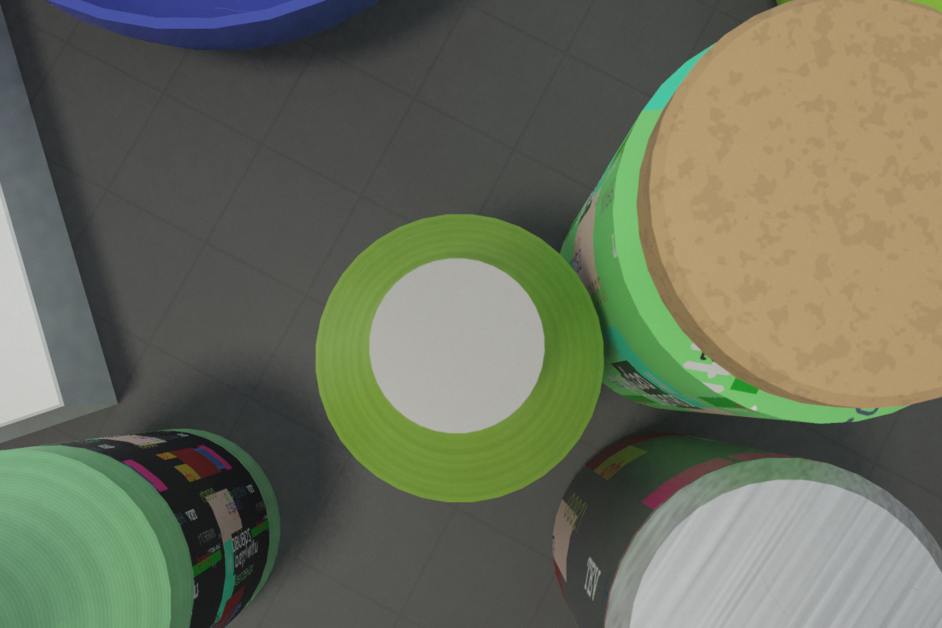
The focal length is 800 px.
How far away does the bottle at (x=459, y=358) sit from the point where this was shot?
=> approx. 5.4 inches
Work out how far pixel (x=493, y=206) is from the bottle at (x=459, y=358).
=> approx. 5.8 inches
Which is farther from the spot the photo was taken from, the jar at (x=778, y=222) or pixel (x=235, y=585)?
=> pixel (x=235, y=585)
